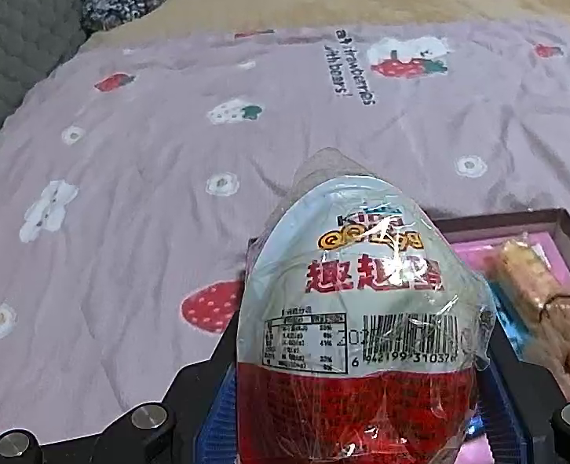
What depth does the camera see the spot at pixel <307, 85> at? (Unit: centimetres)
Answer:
66.3
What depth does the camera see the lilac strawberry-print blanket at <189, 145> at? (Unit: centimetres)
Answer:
57.8
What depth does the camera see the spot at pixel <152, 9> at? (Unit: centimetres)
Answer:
106.7
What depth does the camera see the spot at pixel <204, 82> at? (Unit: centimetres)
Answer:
69.5
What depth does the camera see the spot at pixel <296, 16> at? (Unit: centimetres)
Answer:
92.2
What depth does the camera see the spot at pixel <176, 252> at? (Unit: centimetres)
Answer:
46.4
